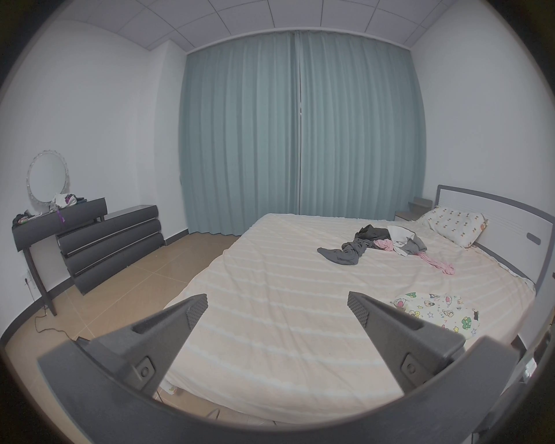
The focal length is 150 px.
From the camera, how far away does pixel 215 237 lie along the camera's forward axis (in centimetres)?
203.9

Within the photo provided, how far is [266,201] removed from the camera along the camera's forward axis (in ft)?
6.06

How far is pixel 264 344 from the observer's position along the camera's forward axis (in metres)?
0.30

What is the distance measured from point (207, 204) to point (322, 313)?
198.3 centimetres

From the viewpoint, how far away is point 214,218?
2.03 meters

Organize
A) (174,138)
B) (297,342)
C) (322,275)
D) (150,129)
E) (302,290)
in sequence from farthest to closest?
(174,138), (150,129), (322,275), (302,290), (297,342)

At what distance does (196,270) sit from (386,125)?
2602 millimetres

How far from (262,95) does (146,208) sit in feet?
6.24

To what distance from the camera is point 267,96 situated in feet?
4.78

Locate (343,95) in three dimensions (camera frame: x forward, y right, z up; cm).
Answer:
(132.1, 77.5, 146.6)

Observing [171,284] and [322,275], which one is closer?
[322,275]

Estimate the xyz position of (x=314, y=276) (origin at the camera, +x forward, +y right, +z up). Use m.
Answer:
(0.582, 0.154, -0.223)

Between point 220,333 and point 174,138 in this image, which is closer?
point 220,333

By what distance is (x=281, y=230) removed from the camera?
3.613 ft

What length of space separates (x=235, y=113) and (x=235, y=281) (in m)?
1.90

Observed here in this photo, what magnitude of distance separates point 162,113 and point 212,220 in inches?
63.35

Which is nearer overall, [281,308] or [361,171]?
[281,308]

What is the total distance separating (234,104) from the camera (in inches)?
60.08

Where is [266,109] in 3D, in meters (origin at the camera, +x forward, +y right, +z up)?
(1.511, -0.116, 1.319)

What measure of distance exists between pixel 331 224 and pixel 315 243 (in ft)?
1.46

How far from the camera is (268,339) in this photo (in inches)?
12.56

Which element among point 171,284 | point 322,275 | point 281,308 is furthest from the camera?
point 171,284

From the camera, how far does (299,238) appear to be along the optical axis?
95.1 centimetres
